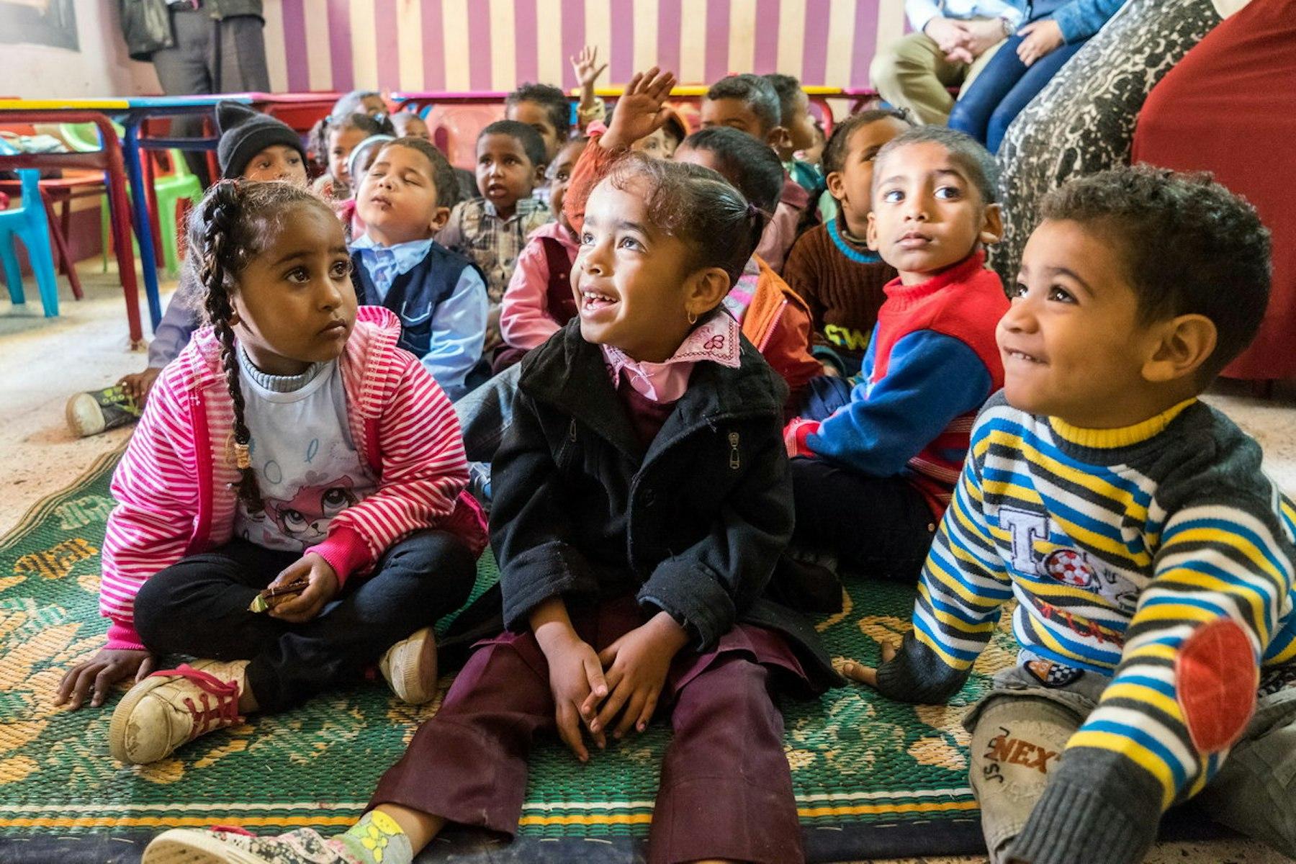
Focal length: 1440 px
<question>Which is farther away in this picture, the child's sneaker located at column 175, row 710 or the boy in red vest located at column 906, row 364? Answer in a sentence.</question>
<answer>The boy in red vest is deeper.</answer>
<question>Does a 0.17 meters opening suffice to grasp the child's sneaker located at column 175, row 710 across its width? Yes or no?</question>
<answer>Yes</answer>
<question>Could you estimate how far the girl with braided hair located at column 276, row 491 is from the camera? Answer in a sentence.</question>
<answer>The camera is 1.64 meters from the girl with braided hair located at column 276, row 491.</answer>
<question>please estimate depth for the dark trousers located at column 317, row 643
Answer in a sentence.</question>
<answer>The camera is 1.54 meters from the dark trousers located at column 317, row 643.</answer>
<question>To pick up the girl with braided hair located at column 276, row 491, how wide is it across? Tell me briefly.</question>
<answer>Somewhere near 0.41 meters.</answer>
